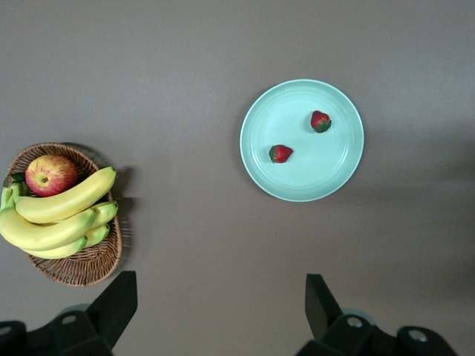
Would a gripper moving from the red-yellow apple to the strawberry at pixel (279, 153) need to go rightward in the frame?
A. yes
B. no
A. yes

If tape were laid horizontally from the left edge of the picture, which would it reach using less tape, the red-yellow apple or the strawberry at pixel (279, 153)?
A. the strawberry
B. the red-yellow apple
B. the red-yellow apple

